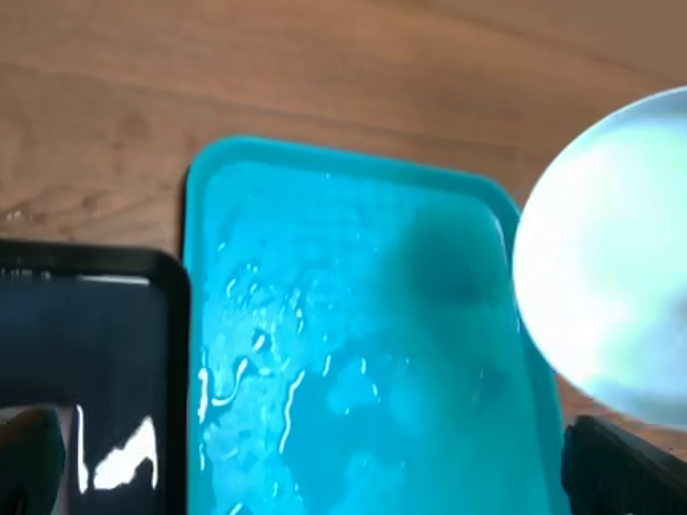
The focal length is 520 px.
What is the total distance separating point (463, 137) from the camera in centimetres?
50.4

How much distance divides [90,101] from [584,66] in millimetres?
562

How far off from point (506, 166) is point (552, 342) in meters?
0.243

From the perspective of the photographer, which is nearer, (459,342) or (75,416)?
(75,416)

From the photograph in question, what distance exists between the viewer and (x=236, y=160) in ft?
1.249

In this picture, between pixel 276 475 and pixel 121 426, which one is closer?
pixel 121 426

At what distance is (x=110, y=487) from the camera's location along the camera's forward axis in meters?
0.281

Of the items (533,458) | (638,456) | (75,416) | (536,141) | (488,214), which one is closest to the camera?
(638,456)

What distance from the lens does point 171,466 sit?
0.956ft

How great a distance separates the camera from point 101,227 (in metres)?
0.329

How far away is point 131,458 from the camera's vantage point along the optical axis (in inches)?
11.42

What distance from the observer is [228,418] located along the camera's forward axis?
32.3 centimetres

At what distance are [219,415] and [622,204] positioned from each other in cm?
27.5

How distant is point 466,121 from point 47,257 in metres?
0.391

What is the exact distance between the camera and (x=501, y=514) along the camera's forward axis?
0.388 meters

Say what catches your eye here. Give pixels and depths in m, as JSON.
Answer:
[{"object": "tray", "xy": [345, 332], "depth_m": 0.378}]

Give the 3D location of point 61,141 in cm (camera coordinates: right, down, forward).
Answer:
(-19.0, -7.8, 33.5)

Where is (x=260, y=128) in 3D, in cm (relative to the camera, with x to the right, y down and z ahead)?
(-6.6, -10.2, 40.7)
